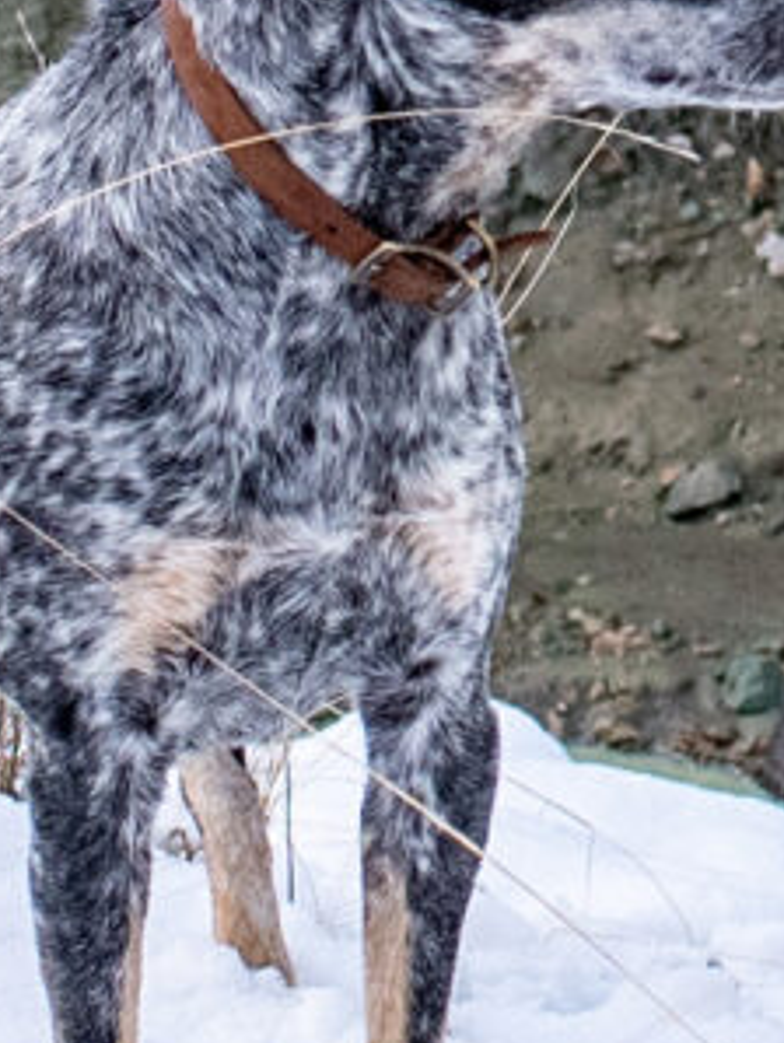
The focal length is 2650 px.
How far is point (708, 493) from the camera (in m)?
7.004
